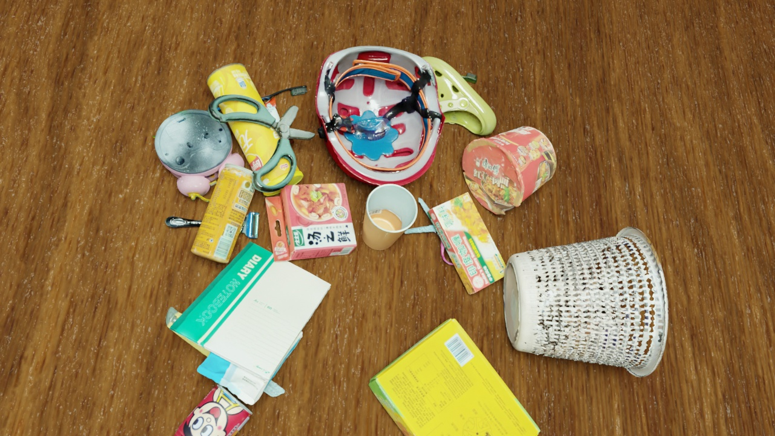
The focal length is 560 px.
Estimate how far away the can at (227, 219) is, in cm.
84.9
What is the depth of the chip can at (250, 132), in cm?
91.2
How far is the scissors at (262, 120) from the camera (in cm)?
85.8
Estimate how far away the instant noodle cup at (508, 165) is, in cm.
96.1
